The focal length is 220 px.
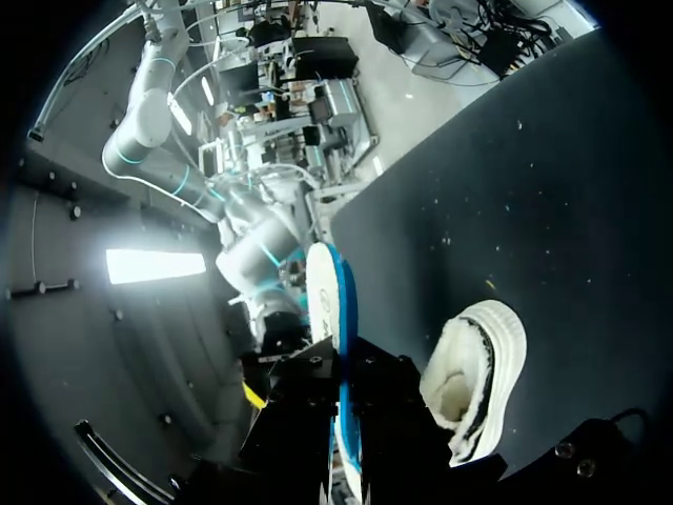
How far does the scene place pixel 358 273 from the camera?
1.909 feet

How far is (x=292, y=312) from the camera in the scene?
35.0 centimetres

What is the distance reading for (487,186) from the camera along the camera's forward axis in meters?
0.146

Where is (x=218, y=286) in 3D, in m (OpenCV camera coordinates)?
(-2.622, 0.604, 4.163)

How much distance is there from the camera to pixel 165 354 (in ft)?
6.766

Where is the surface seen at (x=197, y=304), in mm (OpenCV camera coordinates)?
(-2613, 837, 3333)

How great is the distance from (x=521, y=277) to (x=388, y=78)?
1.621 metres

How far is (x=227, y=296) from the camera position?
4.261 metres

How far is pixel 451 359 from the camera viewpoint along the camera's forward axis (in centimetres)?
17.9

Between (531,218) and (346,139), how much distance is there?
7.358 ft

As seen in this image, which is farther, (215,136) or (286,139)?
(215,136)

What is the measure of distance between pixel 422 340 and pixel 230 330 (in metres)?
5.017

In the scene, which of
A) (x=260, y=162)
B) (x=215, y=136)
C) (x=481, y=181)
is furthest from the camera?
(x=215, y=136)

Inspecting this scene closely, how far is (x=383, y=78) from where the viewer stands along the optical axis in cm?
118.8

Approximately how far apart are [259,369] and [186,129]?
4.789 metres

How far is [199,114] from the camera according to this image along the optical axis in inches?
136.09

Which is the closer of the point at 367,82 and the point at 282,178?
the point at 367,82

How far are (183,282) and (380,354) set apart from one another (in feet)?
13.126

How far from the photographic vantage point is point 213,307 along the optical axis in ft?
13.009

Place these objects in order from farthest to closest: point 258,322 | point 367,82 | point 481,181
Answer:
point 367,82
point 258,322
point 481,181

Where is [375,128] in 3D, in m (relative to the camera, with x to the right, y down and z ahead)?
(0.269, -1.032, 1.551)

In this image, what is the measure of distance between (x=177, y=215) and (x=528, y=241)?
13.096 feet
